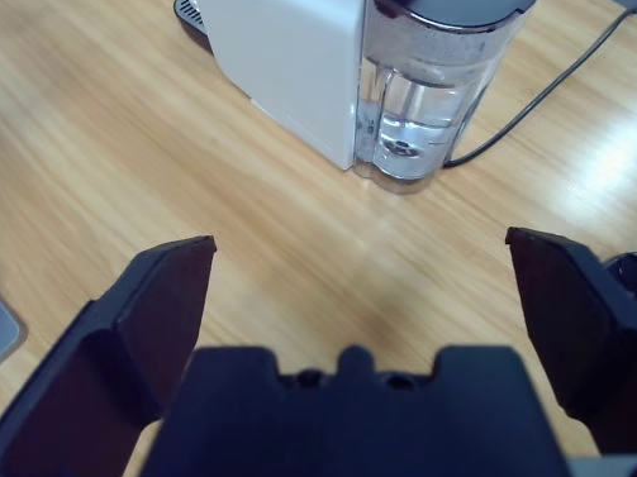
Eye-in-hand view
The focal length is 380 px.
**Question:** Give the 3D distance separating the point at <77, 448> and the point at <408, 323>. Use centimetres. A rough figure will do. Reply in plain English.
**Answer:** Somewhere around 25 cm.

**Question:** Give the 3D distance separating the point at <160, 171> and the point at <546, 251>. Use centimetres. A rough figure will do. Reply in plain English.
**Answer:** Somewhere around 34 cm.

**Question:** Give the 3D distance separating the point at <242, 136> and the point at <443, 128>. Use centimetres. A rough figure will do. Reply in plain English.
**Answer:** Somewhere around 19 cm.

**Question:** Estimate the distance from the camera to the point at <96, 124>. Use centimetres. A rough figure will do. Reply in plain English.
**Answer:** 38 cm or so.

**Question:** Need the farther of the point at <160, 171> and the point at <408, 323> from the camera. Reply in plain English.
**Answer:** The point at <160, 171> is the farther one.

